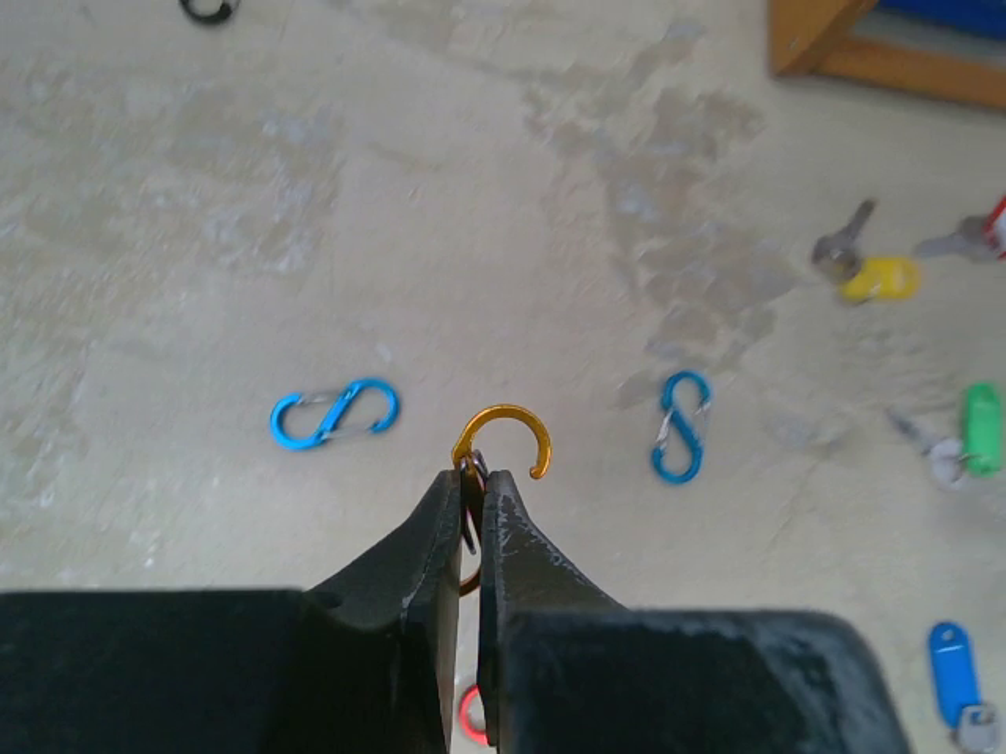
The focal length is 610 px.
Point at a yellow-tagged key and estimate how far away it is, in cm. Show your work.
Pixel: (885, 275)
Opposite edges: (880, 258), (880, 297)
Size in the image = 297 - 258 = 39 px
True size ~ 2.1 cm
Depth = focal length * true size / size in the image = 610 * 2.1 / 39 = 32.8 cm
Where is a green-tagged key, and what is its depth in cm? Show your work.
Pixel: (976, 420)
Opposite edges: (983, 384), (983, 476)
Size in the image = 476 - 384 = 92 px
True size ~ 4.8 cm
Depth = focal length * true size / size in the image = 610 * 4.8 / 92 = 31.8 cm
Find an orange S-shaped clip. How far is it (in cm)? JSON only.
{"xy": [469, 464], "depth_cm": 14.3}
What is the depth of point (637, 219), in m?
0.294
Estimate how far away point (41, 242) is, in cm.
24.5
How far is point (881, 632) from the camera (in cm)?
28.5
